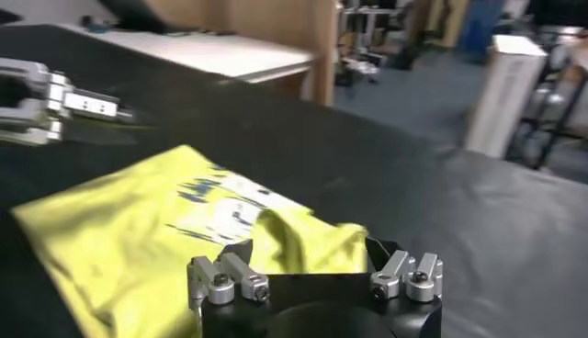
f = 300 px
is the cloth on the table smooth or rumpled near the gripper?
rumpled and bunched up
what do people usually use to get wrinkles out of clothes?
an iron or a steamer
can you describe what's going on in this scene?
a gripper is reaching over a dark table where a piece of yellow fabric with a printed design is lying. another metallic robot part is visible on the left. the background is a blurry room with a white-topped table and assorted equipment.
the depth at the point seen at (147, 239)?
0.266 m.
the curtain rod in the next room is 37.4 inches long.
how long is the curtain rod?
37.4 inches
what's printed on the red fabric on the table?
the fabric is actually yellow, and it has a white and dark blue design on it.
is point (265, 189) closer than 0.76 m to the camera
Yes or no?
Yes.
